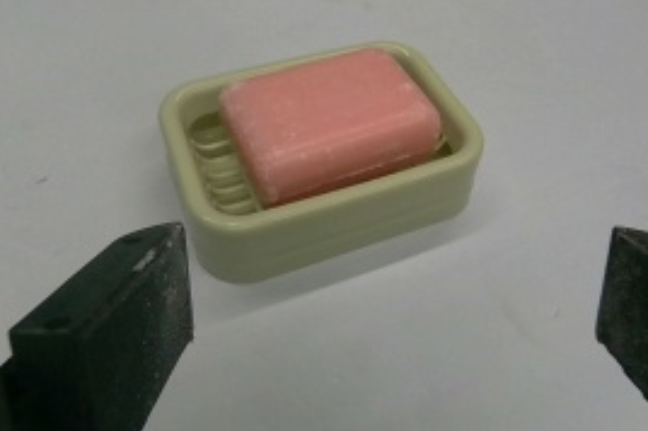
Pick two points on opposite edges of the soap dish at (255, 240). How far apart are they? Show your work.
Real size ≈ 12.0 cm
Edges: (180, 194), (465, 110)
Size in the image = √((465 − 180)² + (194 − 110)²) = 297 px
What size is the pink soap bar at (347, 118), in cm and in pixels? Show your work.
Real size ≈ 7.6 cm
Edges: (237, 148), (426, 97)
Size in the image = √((426 − 237)² + (148 − 97)²) = 196 px
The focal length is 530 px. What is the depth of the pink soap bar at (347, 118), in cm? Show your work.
Depth = focal length × real size / size in the image = 530 × 7.6 / 196 = 20.6 cm
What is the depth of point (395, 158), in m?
0.205
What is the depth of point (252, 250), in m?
0.190
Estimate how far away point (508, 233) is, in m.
0.227
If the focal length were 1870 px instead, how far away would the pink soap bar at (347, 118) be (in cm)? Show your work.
Depth = focal length × real size / size in the image = 1870 × 7.6 / 196 = 72.5 cm
